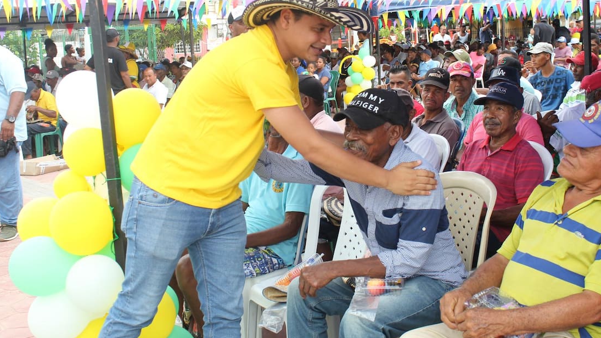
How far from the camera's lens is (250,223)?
3.28m

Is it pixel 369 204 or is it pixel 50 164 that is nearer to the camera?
pixel 369 204

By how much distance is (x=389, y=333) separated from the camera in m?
2.22

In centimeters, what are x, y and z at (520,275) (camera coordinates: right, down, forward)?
(80, 38, 213)

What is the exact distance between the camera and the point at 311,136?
2003 millimetres

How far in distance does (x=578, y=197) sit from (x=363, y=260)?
2.70ft

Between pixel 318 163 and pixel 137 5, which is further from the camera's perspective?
pixel 137 5

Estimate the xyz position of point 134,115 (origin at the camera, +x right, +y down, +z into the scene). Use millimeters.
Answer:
(-753, -243, 2701)

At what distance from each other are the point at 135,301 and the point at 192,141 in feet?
2.20

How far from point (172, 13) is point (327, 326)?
13.3 metres

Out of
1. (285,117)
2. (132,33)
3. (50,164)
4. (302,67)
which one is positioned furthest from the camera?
(132,33)

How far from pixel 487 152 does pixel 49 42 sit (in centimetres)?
1428

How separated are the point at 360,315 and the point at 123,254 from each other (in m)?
1.21

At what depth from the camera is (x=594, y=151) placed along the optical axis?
6.81 ft

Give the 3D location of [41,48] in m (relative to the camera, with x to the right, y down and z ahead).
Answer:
(-8.07, -3.78, 18.59)

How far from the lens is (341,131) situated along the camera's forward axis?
3.36 m

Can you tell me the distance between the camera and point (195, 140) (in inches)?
83.2

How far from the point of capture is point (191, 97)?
6.90ft

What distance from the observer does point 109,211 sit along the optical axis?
107 inches

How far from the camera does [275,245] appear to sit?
310 cm

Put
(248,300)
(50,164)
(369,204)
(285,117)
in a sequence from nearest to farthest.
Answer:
(285,117), (369,204), (248,300), (50,164)

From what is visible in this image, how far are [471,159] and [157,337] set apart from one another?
1998mm

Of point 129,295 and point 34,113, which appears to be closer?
point 129,295
